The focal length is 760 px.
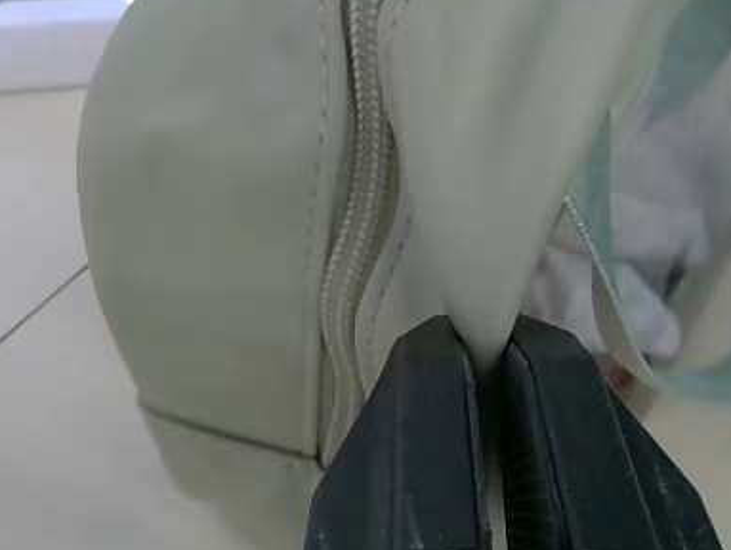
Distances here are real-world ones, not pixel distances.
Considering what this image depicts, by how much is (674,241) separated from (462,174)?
16.3cm

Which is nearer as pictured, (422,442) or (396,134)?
(422,442)

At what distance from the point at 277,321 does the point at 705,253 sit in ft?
0.528

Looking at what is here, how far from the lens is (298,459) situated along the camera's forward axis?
0.147 m

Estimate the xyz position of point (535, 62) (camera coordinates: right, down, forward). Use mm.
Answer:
(21, -26, 93)

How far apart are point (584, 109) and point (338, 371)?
0.058 m

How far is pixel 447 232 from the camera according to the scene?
0.092 m

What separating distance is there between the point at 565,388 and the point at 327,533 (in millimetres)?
27

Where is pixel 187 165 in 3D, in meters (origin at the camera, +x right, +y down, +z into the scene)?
(-0.027, -0.017, 0.119)

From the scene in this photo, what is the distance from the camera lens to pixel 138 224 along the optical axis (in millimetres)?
128

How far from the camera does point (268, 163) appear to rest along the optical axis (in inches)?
4.43

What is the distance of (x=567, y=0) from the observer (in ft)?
0.313

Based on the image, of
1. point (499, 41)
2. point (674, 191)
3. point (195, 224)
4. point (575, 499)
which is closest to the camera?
point (575, 499)

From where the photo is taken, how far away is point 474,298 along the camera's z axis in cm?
8.8

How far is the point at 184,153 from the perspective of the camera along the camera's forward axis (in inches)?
4.65

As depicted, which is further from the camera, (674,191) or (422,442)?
(674,191)

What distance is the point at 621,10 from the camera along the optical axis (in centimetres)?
9.5

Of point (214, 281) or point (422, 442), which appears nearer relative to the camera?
point (422, 442)

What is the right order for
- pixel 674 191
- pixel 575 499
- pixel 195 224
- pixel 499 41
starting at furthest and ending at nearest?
pixel 674 191 > pixel 195 224 > pixel 499 41 > pixel 575 499

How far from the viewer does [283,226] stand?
0.116 meters

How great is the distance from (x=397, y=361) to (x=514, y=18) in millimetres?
47

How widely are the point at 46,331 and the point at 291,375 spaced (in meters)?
0.164

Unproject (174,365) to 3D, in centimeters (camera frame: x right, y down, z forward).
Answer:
(-3.6, 1.7, 14.5)
